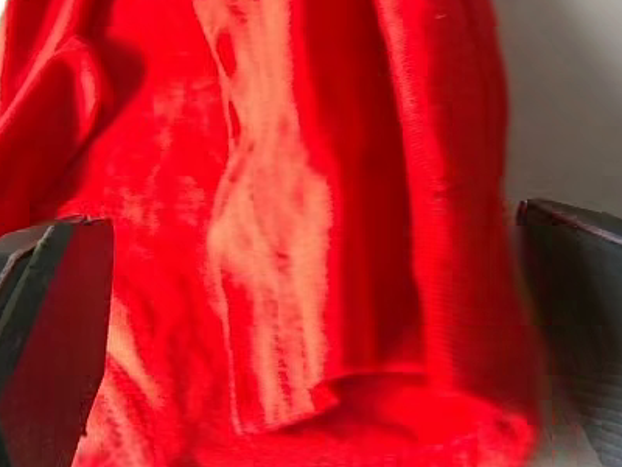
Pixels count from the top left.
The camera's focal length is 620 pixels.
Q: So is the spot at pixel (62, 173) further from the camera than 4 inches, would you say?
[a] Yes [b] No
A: [a]
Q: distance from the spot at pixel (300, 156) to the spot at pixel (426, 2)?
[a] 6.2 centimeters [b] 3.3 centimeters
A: [b]
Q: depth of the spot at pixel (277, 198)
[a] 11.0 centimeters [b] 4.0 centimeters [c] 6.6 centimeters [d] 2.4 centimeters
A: [a]
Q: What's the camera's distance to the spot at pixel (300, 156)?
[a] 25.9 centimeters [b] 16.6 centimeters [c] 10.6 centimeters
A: [c]
